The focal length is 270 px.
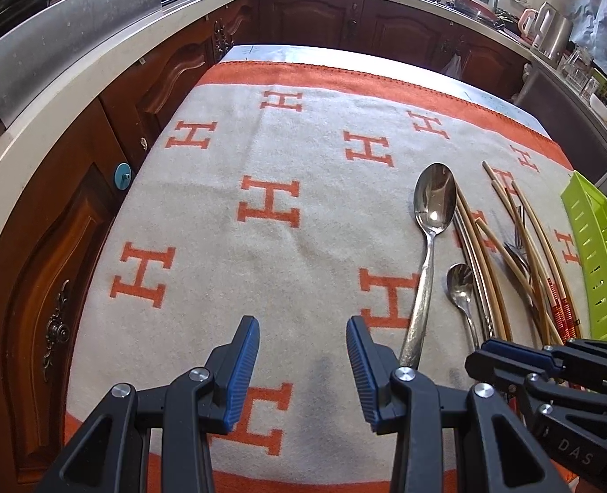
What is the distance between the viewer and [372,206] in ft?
0.68

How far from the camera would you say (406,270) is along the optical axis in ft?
0.60

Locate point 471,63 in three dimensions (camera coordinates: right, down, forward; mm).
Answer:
(661, -726, 735)

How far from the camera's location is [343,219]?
0.654 ft

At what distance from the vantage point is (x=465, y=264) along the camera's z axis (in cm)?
17.7

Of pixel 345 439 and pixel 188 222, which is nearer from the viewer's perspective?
pixel 345 439

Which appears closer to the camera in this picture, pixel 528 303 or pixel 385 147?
pixel 528 303

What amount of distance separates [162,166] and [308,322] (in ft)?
0.61

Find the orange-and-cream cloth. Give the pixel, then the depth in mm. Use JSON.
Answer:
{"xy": [266, 258], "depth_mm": 179}

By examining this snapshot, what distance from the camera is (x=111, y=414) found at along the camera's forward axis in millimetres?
51

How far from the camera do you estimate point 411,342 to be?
0.512 feet

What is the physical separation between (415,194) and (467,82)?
1056 millimetres

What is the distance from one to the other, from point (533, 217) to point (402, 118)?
0.627 ft

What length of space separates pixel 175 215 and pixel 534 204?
381mm

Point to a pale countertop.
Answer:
[23,139]

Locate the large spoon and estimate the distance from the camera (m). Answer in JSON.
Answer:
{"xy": [435, 196], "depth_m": 0.196}

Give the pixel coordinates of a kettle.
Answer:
(553, 28)

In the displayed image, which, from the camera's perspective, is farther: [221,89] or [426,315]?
[221,89]

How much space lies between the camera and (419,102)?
0.31 metres

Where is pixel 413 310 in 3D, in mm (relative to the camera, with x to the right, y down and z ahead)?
(73, 43, 167)

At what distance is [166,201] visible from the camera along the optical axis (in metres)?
0.20
